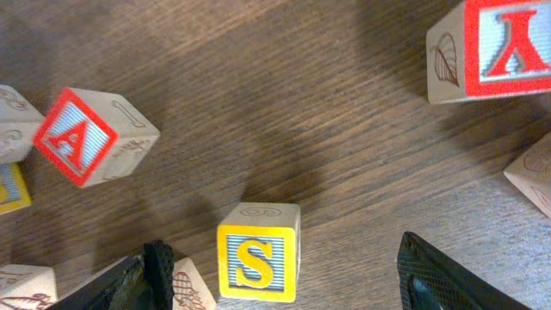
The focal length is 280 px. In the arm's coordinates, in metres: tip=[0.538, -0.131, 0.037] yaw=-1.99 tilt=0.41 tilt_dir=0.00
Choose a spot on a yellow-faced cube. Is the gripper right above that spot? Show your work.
Yellow-faced cube: at (259, 229)
Spot straight below the gripper: (276, 246)
Offset right in the image ≈ -0.007 m
Offset up in the image ≈ 0.006 m
Image right, in the arm's axes = (cos(yaw), sin(yaw)) = (cos(-1.99), sin(-1.99)) = (-0.407, -0.913)
Image up, in the arm's axes = (-sin(yaw), cos(yaw)) = (0.913, -0.407)
Move = offset right · image right + offset up · image up = -0.007 · (-0.407, -0.913) + 0.006 · (0.913, -0.407) = (0.008, 0.004) m
New position = tip + move = (0.538, -0.131) + (0.008, 0.004) = (0.546, -0.127) m
Distance to move = √(0.008² + 0.004²) = 0.009 m
Lined up (within 0.02 m)? 0.009 < 0.02, so yes
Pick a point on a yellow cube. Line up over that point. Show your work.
Yellow cube: at (14, 194)
Spot straight below the gripper: (276, 246)
Offset right in the image ≈ -0.149 m
Offset up in the image ≈ 0.007 m
Image right, in the arm's axes = (cos(yaw), sin(yaw)) = (cos(-1.99), sin(-1.99)) = (-0.407, -0.913)
Image up, in the arm's axes = (-sin(yaw), cos(yaw)) = (0.913, -0.407)
Move = offset right · image right + offset up · image up = -0.149 · (-0.407, -0.913) + 0.007 · (0.913, -0.407) = (0.067, 0.133) m
New position = tip + move = (0.538, -0.131) + (0.067, 0.133) = (0.605, 0.002) m
Distance to move = √(0.067² + 0.133²) = 0.149 m
Lined up before the move (within 0.02 m)? 0.149 ≥ 0.02, so no
